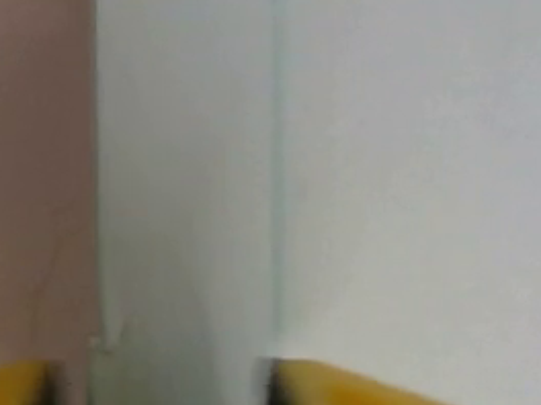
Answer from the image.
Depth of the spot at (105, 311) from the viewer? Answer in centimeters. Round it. Approximately 11 centimeters.
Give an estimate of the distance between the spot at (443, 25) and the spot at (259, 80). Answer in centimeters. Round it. Around 3 centimeters.
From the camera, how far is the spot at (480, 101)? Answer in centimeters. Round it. I'd estimate 13 centimeters.
